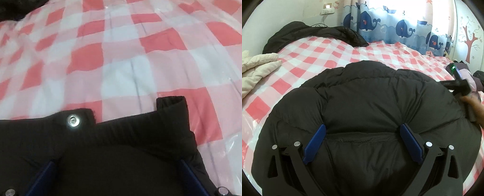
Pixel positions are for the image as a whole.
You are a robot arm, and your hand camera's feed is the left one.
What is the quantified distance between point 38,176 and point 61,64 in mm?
142

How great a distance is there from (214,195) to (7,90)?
0.938ft

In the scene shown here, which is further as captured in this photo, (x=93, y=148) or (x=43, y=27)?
(x=43, y=27)

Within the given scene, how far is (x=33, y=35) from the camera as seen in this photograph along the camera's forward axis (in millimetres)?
266

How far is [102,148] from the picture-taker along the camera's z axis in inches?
4.73

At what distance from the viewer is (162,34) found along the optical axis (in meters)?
0.174

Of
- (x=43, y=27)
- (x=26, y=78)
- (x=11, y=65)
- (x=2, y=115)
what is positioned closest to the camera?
(x=2, y=115)

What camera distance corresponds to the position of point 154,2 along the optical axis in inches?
9.49

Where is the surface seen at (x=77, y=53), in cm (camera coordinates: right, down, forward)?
(-5.7, -6.1, 18.3)

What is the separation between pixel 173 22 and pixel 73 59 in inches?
6.05

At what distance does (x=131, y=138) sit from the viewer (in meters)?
0.118

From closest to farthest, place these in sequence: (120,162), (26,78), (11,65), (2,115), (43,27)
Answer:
1. (120,162)
2. (2,115)
3. (26,78)
4. (11,65)
5. (43,27)

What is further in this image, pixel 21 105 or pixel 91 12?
pixel 91 12

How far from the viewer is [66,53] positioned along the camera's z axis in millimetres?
189

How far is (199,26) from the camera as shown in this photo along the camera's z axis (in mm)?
170

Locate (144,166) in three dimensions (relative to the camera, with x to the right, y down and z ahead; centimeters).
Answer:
(2.0, 5.7, 11.0)

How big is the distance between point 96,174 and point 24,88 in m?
0.156

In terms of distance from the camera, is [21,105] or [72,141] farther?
[21,105]

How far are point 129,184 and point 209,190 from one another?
0.062m

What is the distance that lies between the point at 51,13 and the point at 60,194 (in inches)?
15.56

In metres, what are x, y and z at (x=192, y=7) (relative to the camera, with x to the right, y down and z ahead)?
(0.133, -0.175, 0.210)

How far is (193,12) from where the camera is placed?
19.9cm

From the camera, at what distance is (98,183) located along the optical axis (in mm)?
102
